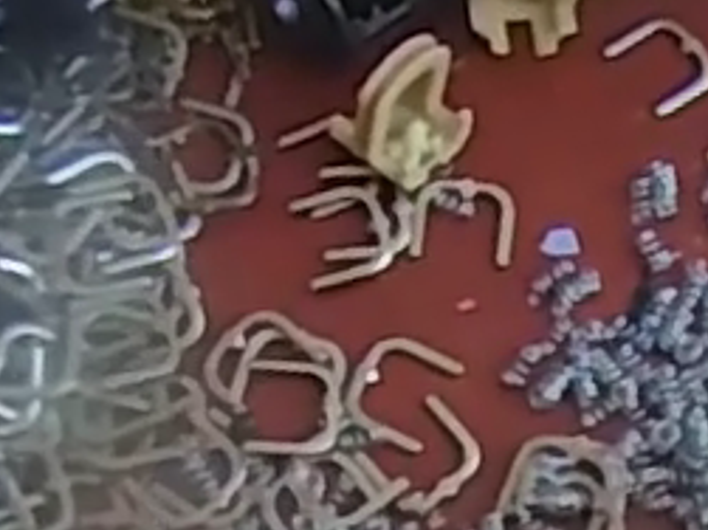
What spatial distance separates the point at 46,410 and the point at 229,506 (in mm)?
35

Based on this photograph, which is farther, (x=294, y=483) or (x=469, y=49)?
(x=469, y=49)

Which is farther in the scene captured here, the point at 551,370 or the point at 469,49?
the point at 469,49

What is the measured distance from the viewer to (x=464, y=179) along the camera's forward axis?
311 mm

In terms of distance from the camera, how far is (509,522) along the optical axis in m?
0.281

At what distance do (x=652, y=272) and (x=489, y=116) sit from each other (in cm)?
4.4

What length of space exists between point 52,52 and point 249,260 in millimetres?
54

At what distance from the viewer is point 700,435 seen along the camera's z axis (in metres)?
0.282

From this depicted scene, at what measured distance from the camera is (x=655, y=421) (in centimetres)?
28.6

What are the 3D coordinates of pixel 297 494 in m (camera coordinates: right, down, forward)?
(-0.010, 0.039, 0.286)

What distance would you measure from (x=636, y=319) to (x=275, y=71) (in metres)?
0.085

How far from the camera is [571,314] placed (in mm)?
297

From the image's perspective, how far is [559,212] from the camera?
30.7 centimetres

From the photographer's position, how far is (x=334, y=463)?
0.947 ft

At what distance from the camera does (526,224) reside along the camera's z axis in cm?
30.7

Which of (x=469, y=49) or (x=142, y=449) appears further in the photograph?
(x=469, y=49)

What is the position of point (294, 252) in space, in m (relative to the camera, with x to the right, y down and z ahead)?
(-0.011, -0.002, 0.307)

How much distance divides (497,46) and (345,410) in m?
0.079

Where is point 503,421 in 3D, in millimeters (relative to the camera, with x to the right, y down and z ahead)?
(26, 27, 291)

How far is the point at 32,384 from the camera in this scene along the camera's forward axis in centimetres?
29.2

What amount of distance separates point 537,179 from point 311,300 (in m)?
0.048
